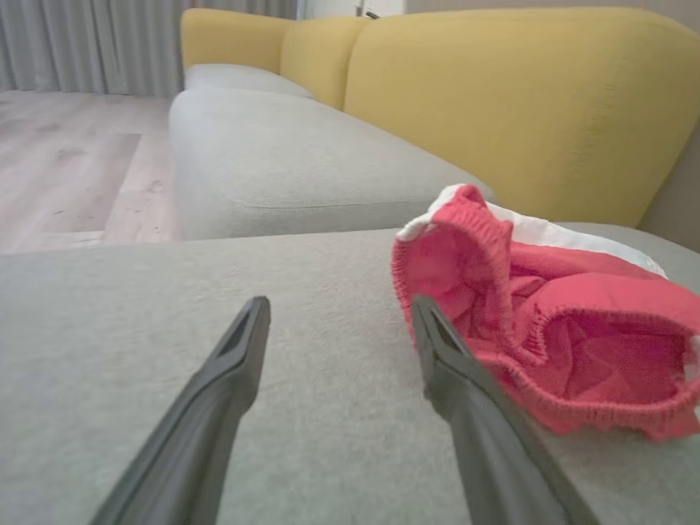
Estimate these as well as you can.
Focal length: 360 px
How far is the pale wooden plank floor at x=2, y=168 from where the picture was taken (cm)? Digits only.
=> 130.1
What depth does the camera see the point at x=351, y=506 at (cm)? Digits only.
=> 13.0
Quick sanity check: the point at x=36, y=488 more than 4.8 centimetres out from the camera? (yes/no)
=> Yes
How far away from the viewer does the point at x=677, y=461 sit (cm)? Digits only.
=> 16.9
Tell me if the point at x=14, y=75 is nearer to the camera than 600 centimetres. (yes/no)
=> Yes
